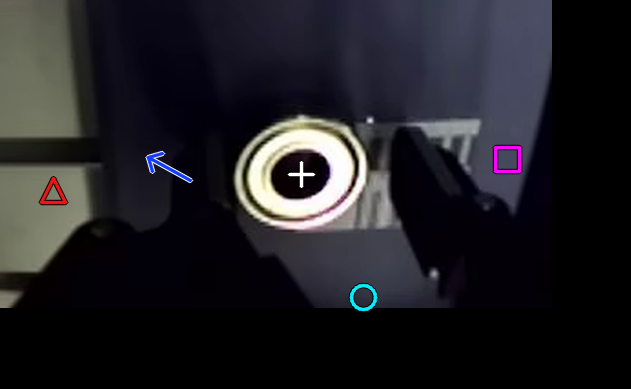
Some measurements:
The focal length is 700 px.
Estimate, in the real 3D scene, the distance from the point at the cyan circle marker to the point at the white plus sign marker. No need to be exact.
59 mm
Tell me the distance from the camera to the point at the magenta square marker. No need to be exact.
198 mm
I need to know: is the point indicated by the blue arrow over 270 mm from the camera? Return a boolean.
false
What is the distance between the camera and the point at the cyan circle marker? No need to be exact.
221 mm
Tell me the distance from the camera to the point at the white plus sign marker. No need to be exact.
185 mm
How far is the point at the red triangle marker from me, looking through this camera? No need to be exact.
192 mm
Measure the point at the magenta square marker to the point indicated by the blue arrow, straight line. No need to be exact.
103 mm
